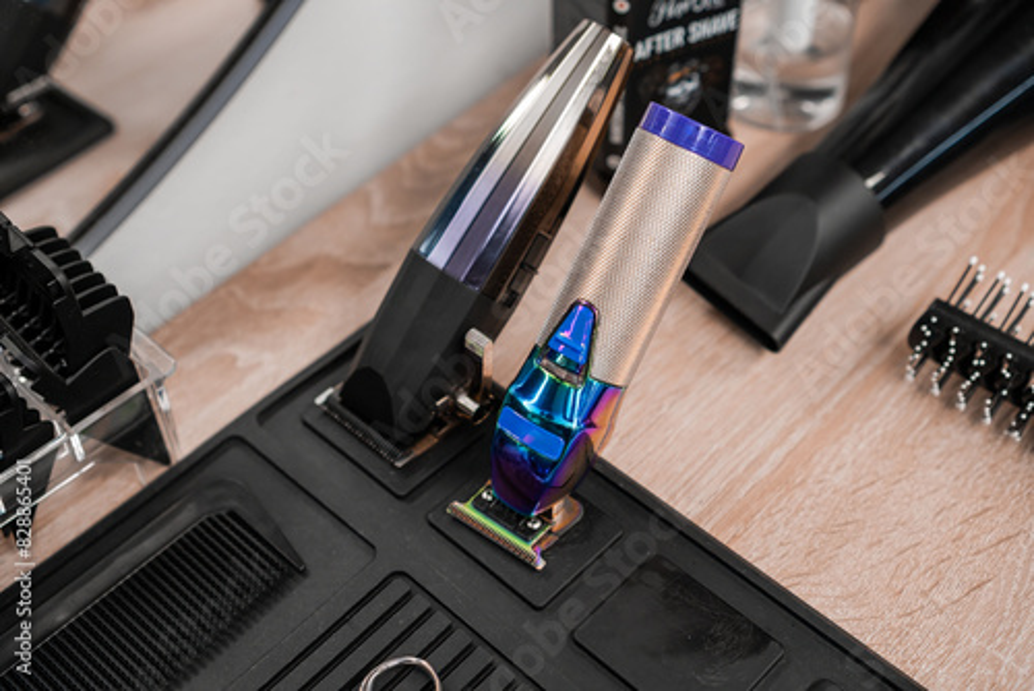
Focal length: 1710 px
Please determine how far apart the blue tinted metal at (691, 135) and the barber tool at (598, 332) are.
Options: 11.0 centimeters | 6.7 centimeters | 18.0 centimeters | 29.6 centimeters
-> 6.7 centimeters
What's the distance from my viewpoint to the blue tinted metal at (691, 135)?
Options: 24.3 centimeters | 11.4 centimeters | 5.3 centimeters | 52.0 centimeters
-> 52.0 centimeters
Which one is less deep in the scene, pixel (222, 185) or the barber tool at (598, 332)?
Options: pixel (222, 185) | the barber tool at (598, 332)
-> the barber tool at (598, 332)
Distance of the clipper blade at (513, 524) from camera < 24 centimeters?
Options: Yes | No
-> No
